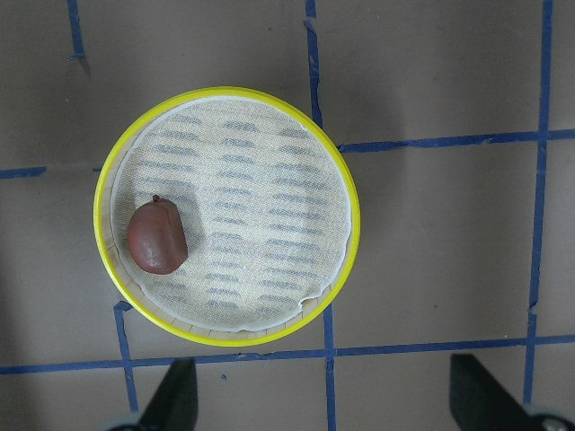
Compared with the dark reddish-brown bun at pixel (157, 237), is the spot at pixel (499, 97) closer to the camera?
No.
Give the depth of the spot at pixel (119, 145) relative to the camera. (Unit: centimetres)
33.9 cm.
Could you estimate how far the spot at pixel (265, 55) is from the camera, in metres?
0.429 m.
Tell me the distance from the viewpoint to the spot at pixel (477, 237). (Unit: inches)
18.2 in.
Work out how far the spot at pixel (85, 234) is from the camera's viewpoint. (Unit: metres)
0.474 m.
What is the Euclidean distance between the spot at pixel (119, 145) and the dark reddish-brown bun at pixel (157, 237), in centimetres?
8.1 cm.
